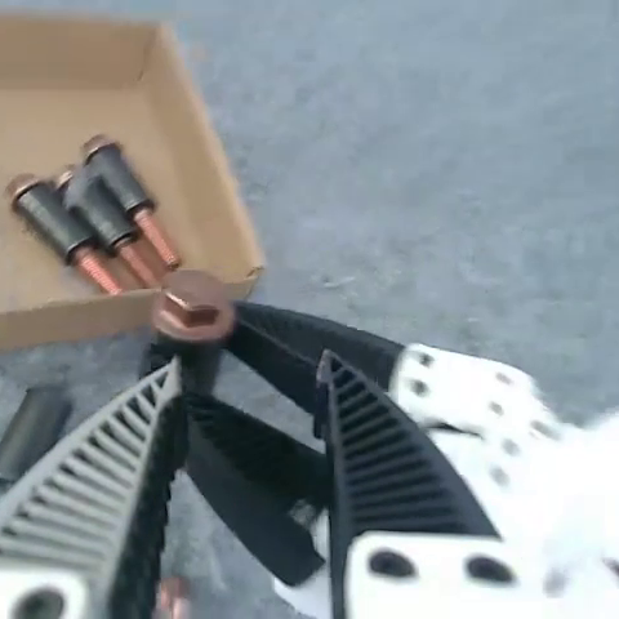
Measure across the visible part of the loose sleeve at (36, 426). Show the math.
Physical size ≈ 4.1 cm
Edge pixels: (4, 487), (59, 384)
Size in pixels = sqrt((59 - 4)^2 + (487 - 384)^2) = 117 px
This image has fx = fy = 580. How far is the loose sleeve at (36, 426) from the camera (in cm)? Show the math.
Depth = focal length * physical size / size in pixels = 580 * 4.1 / 117 = 20.3 cm
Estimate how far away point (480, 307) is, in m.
0.30
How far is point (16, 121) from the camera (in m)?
0.28
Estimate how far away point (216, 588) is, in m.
0.20
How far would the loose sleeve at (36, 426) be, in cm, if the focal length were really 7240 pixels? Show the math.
Depth = focal length * physical size / size in pixels = 7240 * 4.1 / 117 = 253.7 cm
